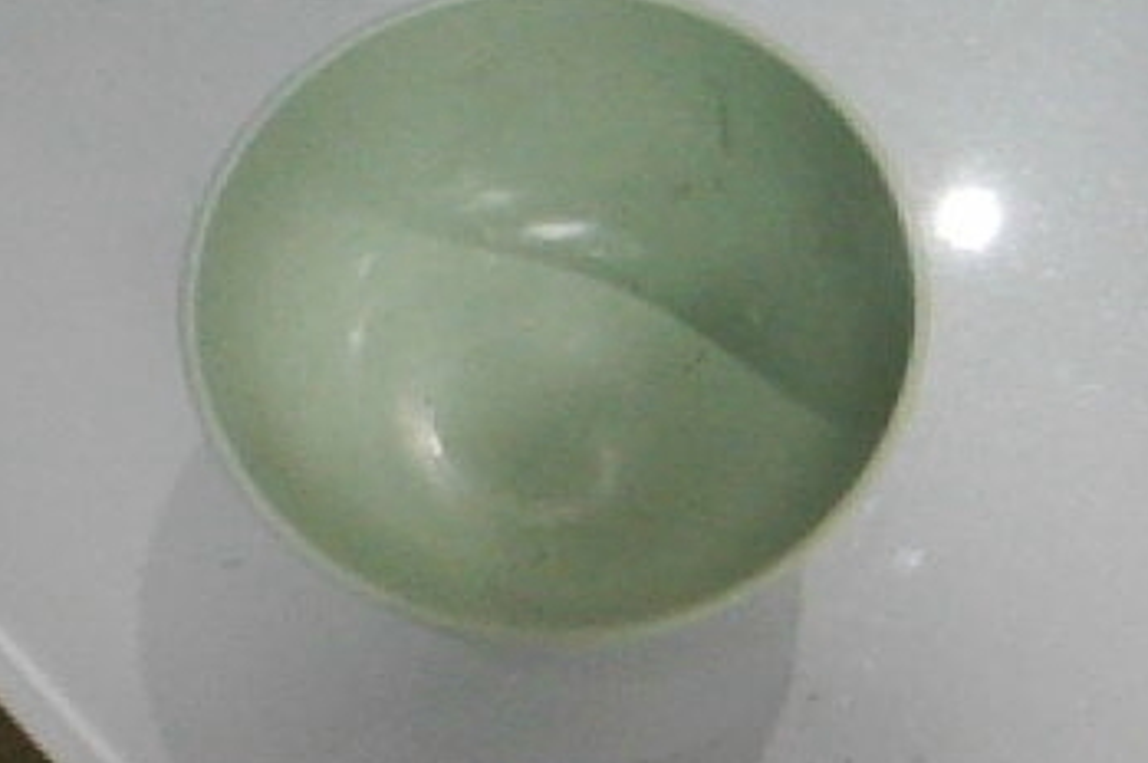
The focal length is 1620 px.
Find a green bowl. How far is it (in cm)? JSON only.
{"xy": [550, 320], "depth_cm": 33.4}
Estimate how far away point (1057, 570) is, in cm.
33.5
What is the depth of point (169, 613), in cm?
33.4
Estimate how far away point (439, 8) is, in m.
0.303
